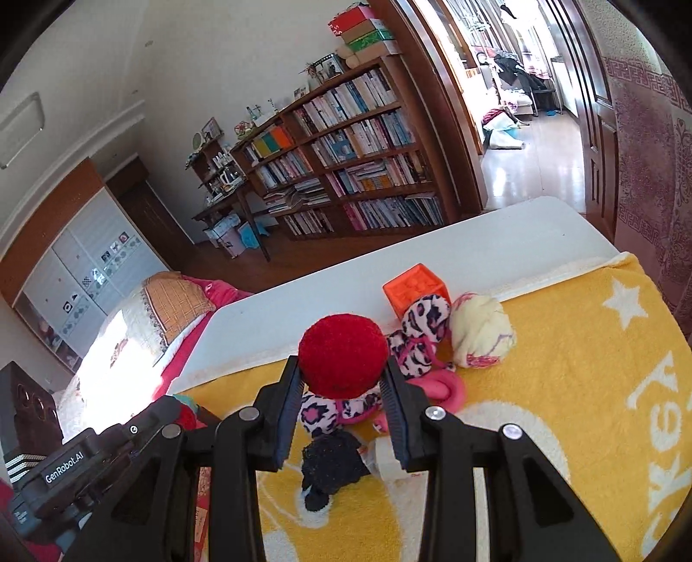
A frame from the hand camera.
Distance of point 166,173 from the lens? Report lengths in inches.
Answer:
134.0
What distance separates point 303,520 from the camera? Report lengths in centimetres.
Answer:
17.3
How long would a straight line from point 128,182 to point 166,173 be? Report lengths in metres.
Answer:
1.179
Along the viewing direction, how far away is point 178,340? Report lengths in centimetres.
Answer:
114.7
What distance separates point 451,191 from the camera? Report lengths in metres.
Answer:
1.396
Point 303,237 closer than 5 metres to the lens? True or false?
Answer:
true
